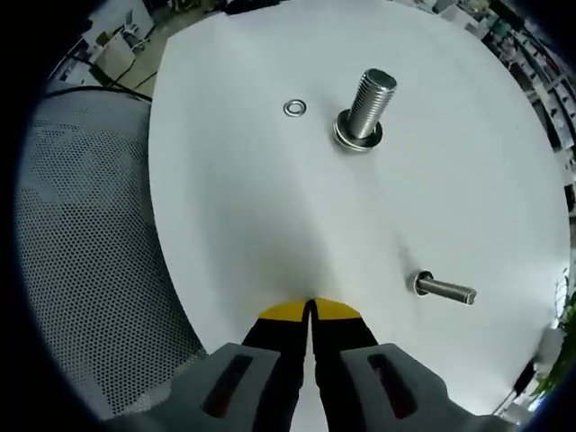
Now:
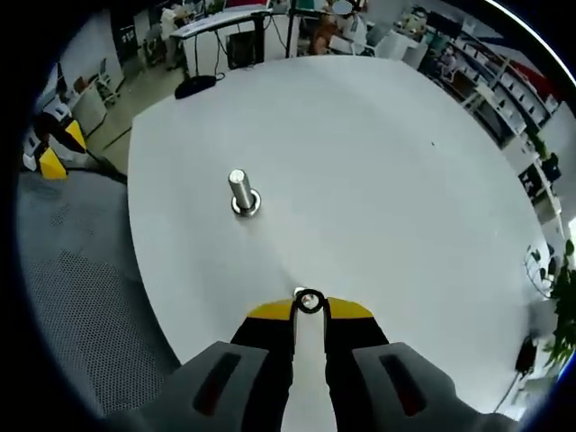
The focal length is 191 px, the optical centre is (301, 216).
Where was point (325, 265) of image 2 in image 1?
[443, 239]
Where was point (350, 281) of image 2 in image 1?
[460, 264]
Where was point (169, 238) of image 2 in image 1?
[213, 171]
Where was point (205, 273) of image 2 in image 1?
[276, 233]
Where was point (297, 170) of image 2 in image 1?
[410, 107]
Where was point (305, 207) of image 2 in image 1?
[425, 156]
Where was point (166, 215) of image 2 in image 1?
[210, 137]
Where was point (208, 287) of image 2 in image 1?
[279, 258]
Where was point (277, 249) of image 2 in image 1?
[394, 208]
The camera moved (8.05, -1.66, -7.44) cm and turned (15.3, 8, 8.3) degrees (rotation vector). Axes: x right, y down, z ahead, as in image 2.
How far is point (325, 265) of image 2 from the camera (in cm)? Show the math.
Same point in image 1: (443, 239)
Lens distortion: too large to triangulate
Depth ~ 21.3 cm
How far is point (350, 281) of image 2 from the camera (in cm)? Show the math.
Same point in image 1: (460, 264)
Lens distortion: too large to triangulate
Depth ~ 20.8 cm
